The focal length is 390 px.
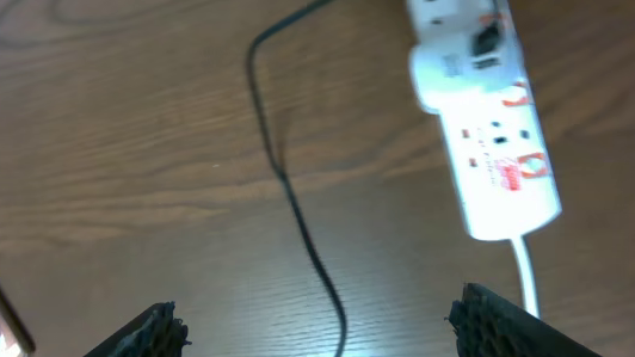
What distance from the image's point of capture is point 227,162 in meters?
0.36

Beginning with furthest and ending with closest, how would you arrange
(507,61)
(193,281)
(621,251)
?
(193,281) > (621,251) > (507,61)

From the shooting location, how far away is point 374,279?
329mm

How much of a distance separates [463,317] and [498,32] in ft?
0.71

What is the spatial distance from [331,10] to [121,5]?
0.21m

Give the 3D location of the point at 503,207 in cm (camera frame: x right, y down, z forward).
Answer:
(13.5, 2.1, 28.7)

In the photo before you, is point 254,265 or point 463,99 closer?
point 463,99

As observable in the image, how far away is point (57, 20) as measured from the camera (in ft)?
1.30

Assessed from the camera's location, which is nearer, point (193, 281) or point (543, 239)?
point (543, 239)

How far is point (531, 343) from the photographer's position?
6.8 cm

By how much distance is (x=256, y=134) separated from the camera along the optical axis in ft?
1.15

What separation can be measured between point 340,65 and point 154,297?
0.923ft

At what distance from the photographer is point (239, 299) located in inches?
13.88

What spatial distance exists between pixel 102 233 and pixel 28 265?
0.334 feet

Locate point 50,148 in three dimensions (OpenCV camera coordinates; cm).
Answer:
(-28.1, -3.2, 39.5)

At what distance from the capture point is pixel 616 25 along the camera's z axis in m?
0.30

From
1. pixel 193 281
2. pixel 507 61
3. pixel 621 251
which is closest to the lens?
pixel 507 61

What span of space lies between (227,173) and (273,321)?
5.55 inches

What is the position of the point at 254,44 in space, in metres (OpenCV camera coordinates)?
(-0.057, -0.122, 0.352)

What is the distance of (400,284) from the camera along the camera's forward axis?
32.4 cm

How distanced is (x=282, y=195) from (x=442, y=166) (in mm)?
138

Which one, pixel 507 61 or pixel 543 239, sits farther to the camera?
pixel 543 239

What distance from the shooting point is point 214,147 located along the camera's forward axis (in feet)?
1.18
